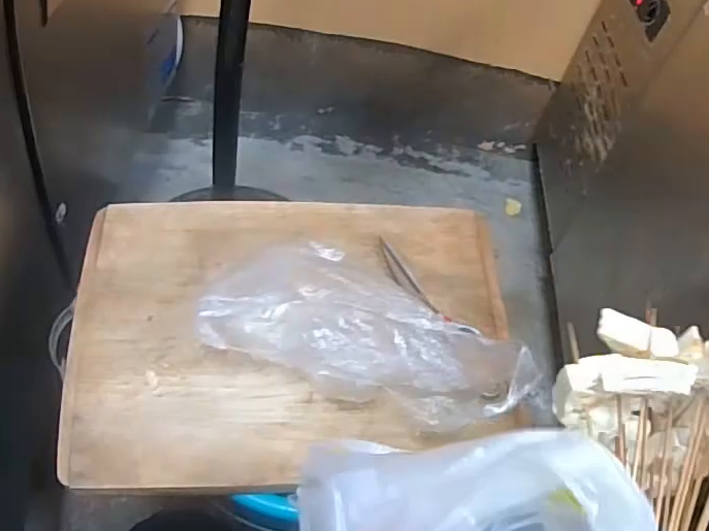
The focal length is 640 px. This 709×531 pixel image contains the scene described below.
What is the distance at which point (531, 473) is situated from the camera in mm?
296

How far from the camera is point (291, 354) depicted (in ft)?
1.770

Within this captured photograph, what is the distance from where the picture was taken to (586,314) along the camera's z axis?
0.924 meters

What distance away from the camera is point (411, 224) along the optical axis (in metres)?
0.759

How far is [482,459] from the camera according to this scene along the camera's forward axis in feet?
0.985

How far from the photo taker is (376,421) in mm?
614

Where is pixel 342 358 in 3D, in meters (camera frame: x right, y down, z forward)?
(-0.011, 0.077, 0.533)

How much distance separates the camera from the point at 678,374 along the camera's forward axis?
32.7 cm

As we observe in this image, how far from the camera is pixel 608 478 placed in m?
0.267

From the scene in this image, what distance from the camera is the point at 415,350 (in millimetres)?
537

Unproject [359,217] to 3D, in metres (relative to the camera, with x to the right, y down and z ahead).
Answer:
(0.004, -0.058, 0.768)

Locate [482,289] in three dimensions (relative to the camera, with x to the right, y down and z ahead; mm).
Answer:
(148, 28, 724)
